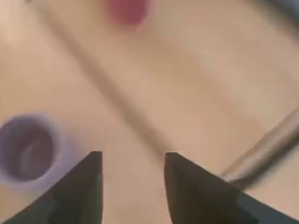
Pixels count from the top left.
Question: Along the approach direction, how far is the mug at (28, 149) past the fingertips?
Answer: 0.287 m.

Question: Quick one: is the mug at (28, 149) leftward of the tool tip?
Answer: Yes.

